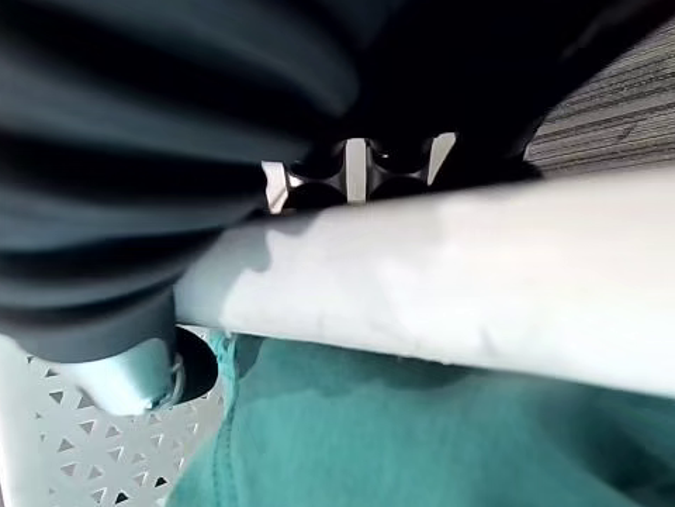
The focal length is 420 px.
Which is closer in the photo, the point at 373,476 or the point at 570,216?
the point at 570,216

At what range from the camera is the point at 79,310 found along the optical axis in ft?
0.229

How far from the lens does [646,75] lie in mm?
540

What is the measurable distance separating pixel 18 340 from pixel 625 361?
9.1 centimetres

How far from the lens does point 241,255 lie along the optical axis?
0.262 ft

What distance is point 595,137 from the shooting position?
0.614m

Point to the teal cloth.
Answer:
[488, 490]

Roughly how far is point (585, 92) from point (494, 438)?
27.23 inches

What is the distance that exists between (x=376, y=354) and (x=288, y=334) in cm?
2.3

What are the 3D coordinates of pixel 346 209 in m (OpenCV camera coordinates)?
(0.002, -0.007, 0.070)

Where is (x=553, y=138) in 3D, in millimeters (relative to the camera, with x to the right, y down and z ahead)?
(350, -185, 672)

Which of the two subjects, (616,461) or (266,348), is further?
(266,348)

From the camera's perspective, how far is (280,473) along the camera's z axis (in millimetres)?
89

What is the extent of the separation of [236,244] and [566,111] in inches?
28.06

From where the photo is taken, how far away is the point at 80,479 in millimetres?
152

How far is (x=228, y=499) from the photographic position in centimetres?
9.5

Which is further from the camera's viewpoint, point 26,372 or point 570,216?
point 26,372

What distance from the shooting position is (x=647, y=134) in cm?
55.4
